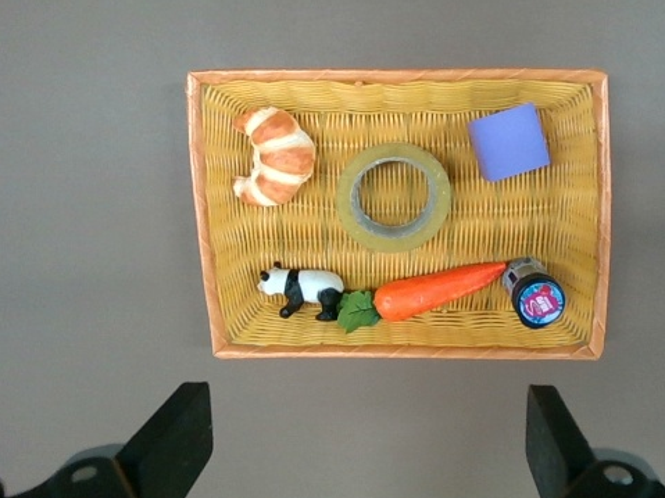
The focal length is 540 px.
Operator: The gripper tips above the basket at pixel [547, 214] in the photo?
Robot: No.
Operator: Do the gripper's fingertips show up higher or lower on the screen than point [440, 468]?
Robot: The gripper's fingertips are higher in the image.
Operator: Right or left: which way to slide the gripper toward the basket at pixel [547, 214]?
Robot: I'm going with right.
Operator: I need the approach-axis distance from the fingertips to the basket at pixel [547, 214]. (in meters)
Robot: Approximately 0.414 m.
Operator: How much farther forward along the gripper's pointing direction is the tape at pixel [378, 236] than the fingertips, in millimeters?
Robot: That'd be 375 mm.
